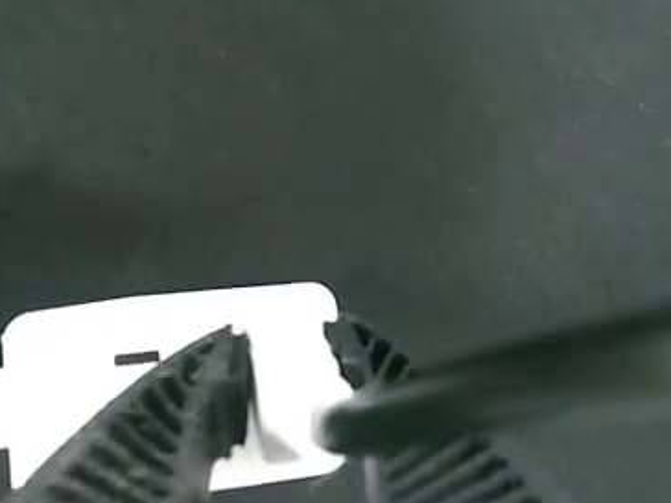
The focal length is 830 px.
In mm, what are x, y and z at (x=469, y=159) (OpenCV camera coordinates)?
(25, -17, 157)

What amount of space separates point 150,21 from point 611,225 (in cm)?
9.5

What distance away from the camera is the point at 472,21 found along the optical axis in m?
0.155

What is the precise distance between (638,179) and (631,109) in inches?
0.55

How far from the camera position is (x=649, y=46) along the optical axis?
0.166m

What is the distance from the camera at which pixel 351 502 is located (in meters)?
0.159

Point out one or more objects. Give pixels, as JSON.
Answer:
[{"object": "white block", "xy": [74, 350]}]

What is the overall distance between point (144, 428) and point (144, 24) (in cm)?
7.0

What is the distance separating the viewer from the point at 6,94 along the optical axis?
134 millimetres

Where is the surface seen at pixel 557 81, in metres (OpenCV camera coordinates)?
(0.043, -0.033, 0.160)

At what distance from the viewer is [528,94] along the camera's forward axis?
0.521 feet

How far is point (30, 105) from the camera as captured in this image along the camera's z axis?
0.135 meters

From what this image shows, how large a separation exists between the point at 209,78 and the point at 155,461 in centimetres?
7.0

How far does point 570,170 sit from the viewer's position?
0.162m

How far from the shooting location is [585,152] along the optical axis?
163 millimetres
